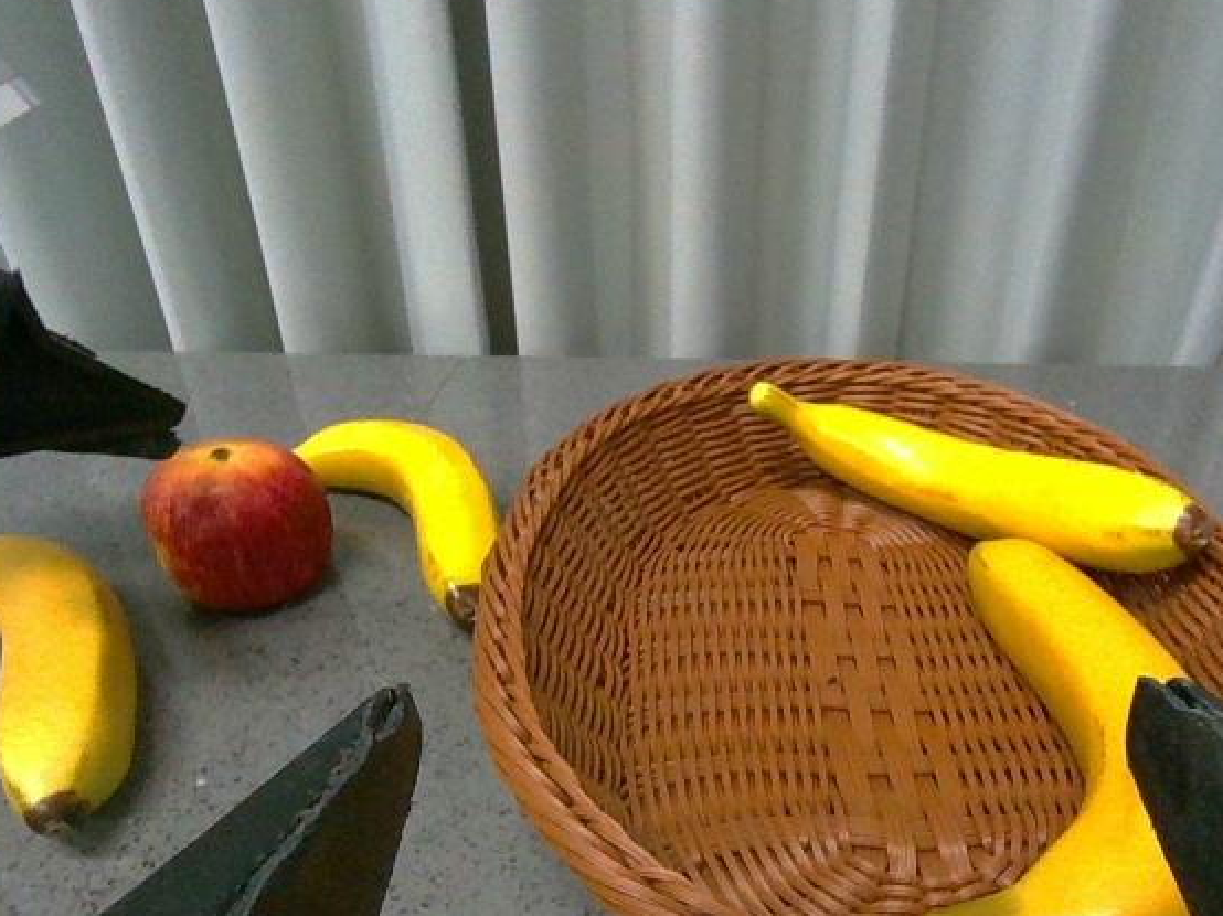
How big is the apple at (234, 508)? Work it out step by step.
Real size: about 7.2 cm
Endpoints: (220, 440), (256, 608)
Size in pixels = sqrt((256 - 220)^2 + (608 - 440)^2) = 172 px
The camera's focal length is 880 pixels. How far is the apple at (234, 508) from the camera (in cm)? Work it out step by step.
Distance from the camera = focal length * real size / size in pixels = 880 * 7.2 / 172 = 36.8 cm
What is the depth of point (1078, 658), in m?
0.280
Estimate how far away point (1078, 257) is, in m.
0.627
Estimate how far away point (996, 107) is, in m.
0.584
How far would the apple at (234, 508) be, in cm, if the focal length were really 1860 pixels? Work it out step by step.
Distance from the camera = focal length * real size / size in pixels = 1860 * 7.2 / 172 = 77.9 cm
